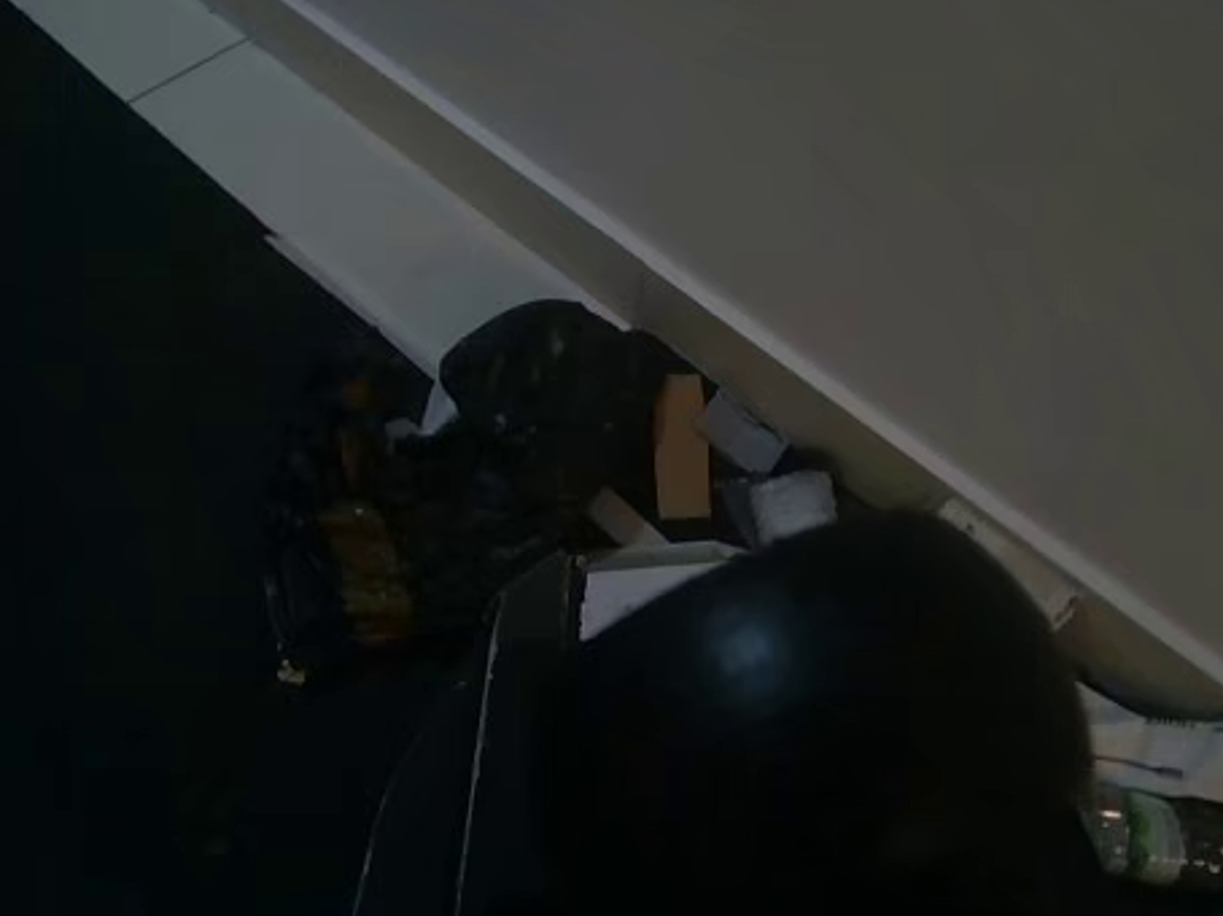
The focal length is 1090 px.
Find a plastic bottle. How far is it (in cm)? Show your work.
Location: (1154, 839)
Edge pixels: (1198, 890), (1213, 805)
Size in pixels = sqrt((1213 - 1198)^2 + (890 - 805)^2) = 86 px
True size: about 5.4 cm
Depth = focal length * true size / size in pixels = 1090 * 5.4 / 86 = 68.4 cm
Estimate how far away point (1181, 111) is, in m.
0.514
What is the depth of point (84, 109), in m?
1.000
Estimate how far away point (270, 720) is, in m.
0.721
